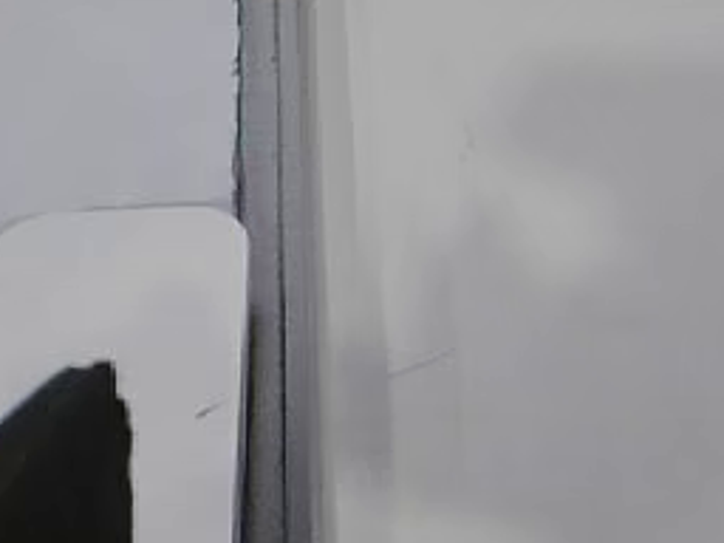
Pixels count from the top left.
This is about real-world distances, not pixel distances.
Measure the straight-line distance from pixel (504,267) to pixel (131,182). 0.101 m
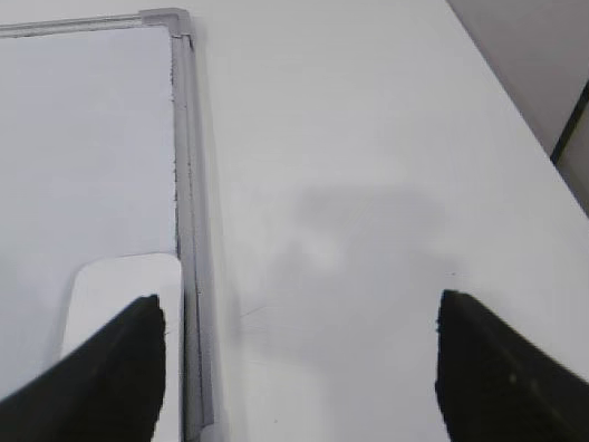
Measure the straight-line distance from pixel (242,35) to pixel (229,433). 0.369 m
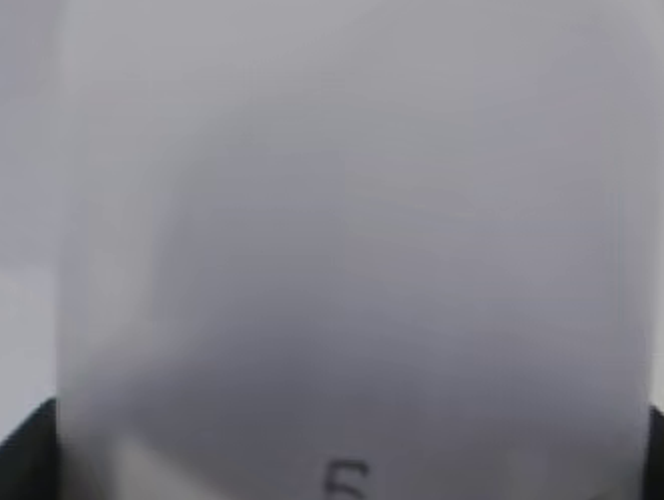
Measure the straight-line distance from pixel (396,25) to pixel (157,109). 0.027 m
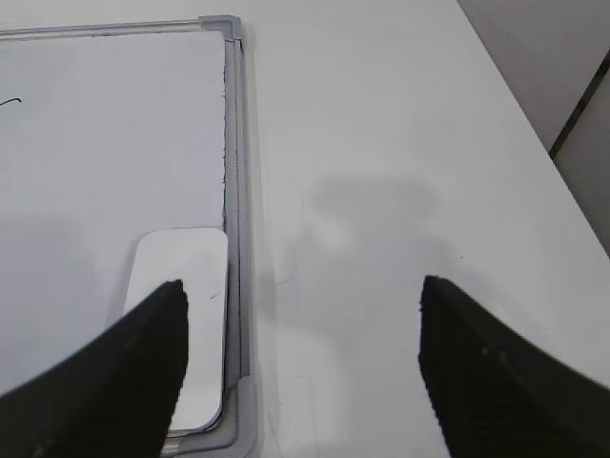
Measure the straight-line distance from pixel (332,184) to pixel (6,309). 0.255 m
